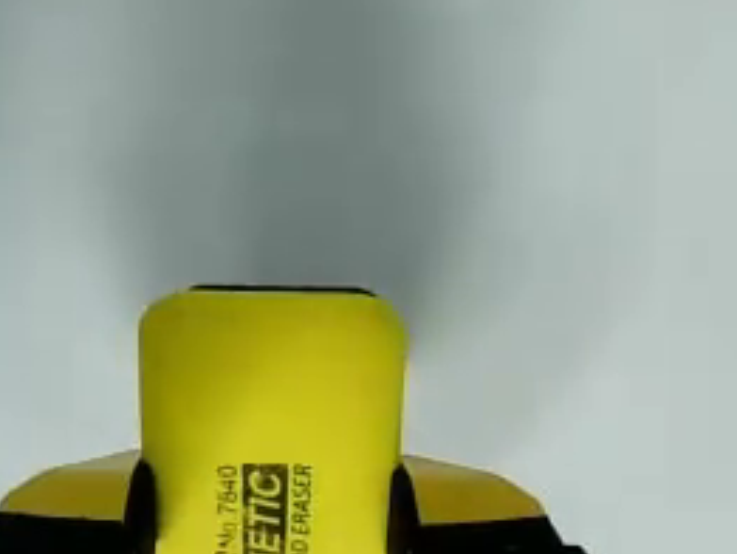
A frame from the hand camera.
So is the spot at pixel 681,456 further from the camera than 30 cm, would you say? No.
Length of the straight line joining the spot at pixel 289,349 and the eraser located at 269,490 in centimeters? 2.4 cm.
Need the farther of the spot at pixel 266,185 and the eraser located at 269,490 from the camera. The spot at pixel 266,185.
